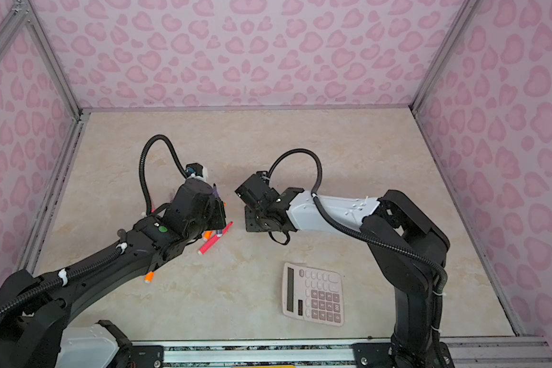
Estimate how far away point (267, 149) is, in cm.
112.4
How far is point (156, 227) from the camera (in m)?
0.621
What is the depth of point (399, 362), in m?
0.669
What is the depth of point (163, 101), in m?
1.249
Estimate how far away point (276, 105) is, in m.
1.259
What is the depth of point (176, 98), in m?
1.236
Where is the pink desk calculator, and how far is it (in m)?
(310, 293), 0.823 m
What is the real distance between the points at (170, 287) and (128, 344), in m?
0.200
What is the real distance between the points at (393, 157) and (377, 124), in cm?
14.2
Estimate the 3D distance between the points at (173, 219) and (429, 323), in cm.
46.5
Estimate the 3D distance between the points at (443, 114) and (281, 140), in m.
0.522
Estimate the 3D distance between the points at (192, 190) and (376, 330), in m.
0.540
